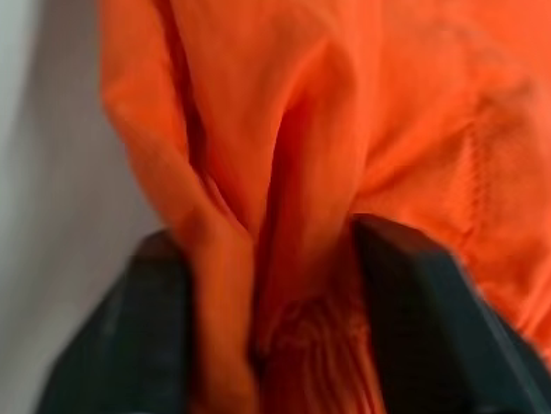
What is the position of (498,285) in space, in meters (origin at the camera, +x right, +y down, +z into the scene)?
(0.044, 0.016, 0.113)

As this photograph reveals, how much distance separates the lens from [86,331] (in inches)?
2.52

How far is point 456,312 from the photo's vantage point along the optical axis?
6.8 centimetres

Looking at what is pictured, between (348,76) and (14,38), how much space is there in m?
0.083

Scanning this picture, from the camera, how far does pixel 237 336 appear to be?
2.96 inches

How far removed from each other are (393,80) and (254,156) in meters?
0.046

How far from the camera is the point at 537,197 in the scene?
0.118 m

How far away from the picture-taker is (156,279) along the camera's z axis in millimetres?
69

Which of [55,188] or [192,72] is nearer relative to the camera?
[192,72]

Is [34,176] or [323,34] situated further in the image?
[34,176]

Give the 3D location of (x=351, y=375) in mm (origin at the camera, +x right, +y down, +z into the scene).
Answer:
(12, 27, 90)

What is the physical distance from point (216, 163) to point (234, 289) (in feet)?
0.066

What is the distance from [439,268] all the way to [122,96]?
0.051 m

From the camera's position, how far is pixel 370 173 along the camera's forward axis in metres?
0.106

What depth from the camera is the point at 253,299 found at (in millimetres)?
88

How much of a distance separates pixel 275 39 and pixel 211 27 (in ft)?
0.034

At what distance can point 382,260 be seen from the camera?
0.082 metres

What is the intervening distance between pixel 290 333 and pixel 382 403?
0.058ft

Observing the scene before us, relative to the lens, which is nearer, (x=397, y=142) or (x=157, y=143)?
(x=157, y=143)

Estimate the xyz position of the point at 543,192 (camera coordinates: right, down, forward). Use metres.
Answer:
(0.056, -0.003, 0.118)

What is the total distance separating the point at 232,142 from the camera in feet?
0.268
